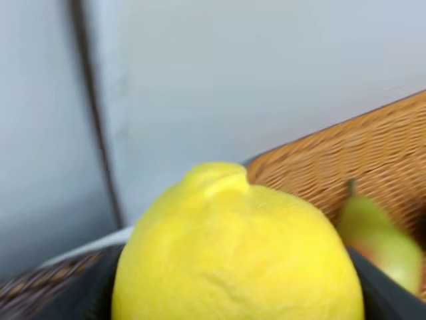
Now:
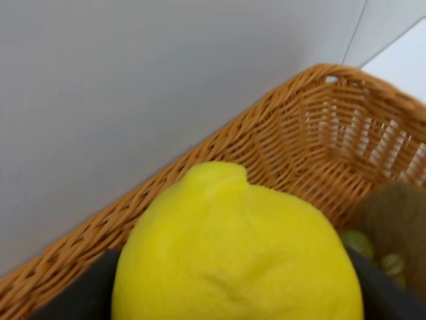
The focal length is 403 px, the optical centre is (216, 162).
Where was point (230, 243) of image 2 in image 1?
moved
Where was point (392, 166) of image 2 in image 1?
out of view
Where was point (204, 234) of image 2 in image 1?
moved
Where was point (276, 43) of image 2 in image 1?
out of view
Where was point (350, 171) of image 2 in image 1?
out of view
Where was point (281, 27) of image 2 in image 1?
out of view
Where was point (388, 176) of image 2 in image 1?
out of view
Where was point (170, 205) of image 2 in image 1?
moved
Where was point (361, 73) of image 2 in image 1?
out of view
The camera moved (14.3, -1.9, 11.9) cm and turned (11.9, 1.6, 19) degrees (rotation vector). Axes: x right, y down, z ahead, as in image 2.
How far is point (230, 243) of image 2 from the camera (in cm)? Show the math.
Match in image 1: it moved, so can't triangulate
Depth ~ 7.8 cm
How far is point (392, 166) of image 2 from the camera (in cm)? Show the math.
Match in image 1: out of view, so can't triangulate
Depth ~ 25.9 cm
